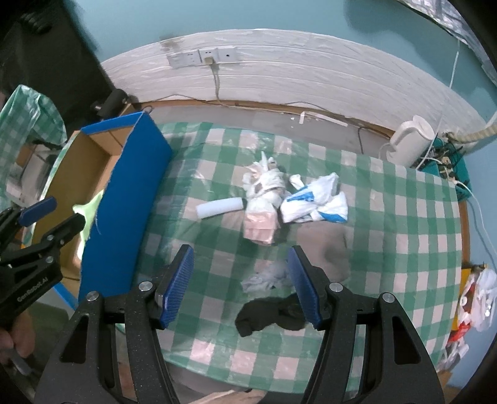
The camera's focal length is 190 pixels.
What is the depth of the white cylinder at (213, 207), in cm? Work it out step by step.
Actual span: about 7.0 cm
Edges: (196, 212), (243, 201)
Span in pixels = sqrt((243 - 196)^2 + (212 - 201)^2) = 48 px
Distance from the camera = focal length * actual span / span in pixels = 190 * 7.0 / 48 = 27.7 cm
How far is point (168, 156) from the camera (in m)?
0.342
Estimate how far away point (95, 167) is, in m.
0.370
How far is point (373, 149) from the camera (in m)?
0.702
